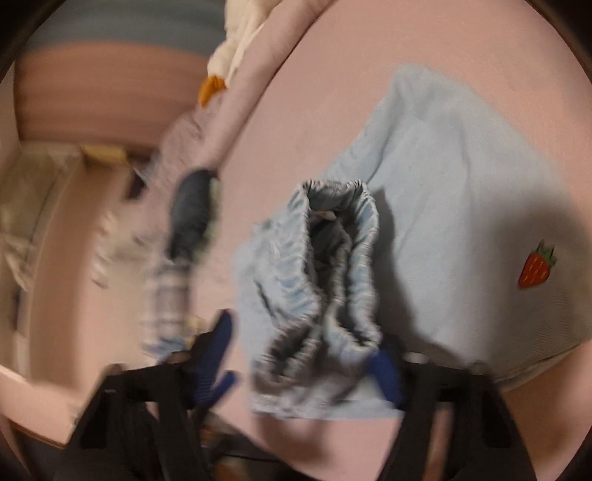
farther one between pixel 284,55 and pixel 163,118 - pixel 163,118
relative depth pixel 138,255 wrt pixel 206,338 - 81.6 centimeters
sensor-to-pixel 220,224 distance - 41.5 centimeters
